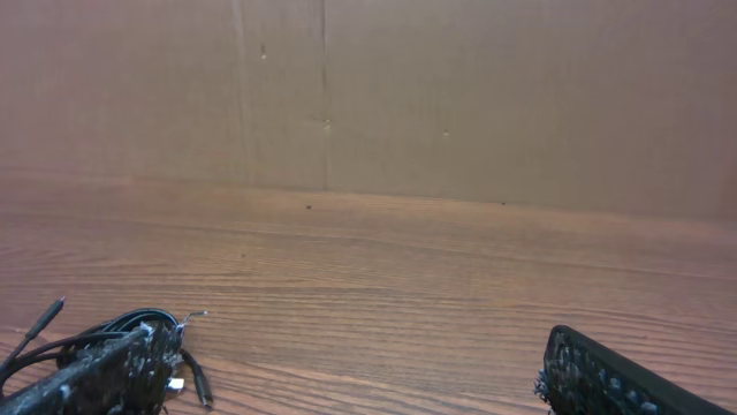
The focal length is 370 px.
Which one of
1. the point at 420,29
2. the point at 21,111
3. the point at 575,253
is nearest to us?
the point at 575,253

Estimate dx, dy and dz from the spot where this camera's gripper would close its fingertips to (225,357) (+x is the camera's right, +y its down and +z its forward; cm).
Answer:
(-12.1, 9.7, 22.7)

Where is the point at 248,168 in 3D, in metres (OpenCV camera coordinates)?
(-0.209, -0.066, 0.668)

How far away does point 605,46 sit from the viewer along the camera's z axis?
0.511 m

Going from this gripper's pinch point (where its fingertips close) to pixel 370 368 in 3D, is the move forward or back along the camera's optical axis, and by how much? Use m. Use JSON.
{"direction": "forward", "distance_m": 0.219}

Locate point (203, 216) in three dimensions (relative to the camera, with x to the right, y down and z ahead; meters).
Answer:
(-0.247, 0.016, 0.569)

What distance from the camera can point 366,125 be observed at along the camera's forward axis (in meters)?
0.604

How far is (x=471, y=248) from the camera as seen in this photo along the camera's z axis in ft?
1.602

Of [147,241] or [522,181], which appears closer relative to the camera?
[147,241]

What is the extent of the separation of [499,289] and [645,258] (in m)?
0.216

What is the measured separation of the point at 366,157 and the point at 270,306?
0.319 metres

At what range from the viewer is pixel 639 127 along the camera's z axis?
0.541m

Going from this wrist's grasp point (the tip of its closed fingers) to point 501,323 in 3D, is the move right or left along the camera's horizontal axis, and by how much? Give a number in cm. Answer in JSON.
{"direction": "right", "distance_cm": 13.3}

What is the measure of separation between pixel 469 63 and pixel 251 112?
1.171 feet

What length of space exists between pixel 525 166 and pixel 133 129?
0.685 meters

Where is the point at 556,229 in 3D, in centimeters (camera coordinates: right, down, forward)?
(27.4, 3.5, 53.3)

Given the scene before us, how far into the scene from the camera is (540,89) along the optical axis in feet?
1.785

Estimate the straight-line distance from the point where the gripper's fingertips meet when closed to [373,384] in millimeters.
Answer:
231

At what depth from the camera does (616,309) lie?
1.249 feet

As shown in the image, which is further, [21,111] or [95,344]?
[21,111]

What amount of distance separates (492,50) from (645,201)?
337 millimetres

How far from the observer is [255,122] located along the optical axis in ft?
2.076

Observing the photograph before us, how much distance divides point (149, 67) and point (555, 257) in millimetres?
692

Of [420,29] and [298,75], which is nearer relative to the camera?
[420,29]

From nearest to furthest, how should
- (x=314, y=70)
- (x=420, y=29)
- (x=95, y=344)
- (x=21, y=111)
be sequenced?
(x=95, y=344)
(x=420, y=29)
(x=314, y=70)
(x=21, y=111)

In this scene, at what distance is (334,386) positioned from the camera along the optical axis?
11.70 inches

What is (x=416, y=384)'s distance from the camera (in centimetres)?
29.9
